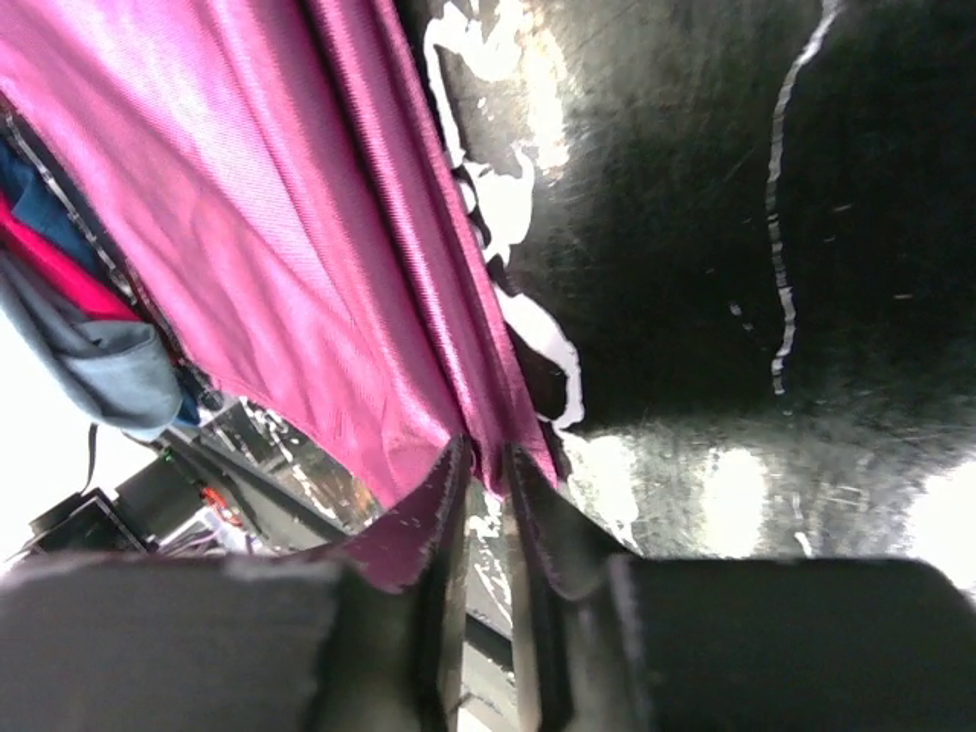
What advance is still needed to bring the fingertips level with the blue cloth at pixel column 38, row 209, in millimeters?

Estimated 203 mm.

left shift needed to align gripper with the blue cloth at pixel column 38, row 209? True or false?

True

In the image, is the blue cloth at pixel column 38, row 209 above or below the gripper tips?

The blue cloth at pixel column 38, row 209 appears above the gripper tips in the image.

